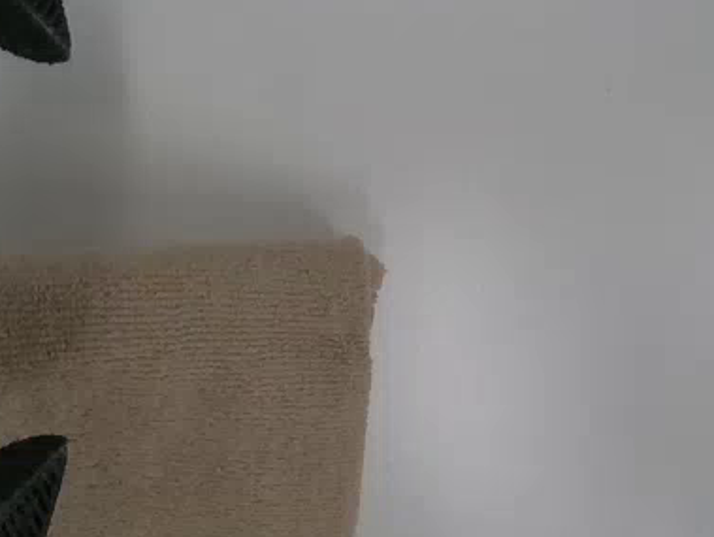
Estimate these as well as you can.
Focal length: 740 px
Q: I need to know: is pixel (682, 110) nearer the camera than pixel (366, 93) is? (yes/no)
A: no
Q: From the viewpoint of this shot, is pixel (317, 534) under 74 centimeters away? (yes/no)
A: yes
Q: Which sits further from the lens, pixel (14, 328) or pixel (633, 53)?
A: Farther: pixel (633, 53)
Q: Estimate the camera's range to pixel (330, 513).
A: It's about 30.5 centimeters away.
Q: Tell me the distance from the camera to pixel (471, 306).
A: The depth is 33.4 centimeters.
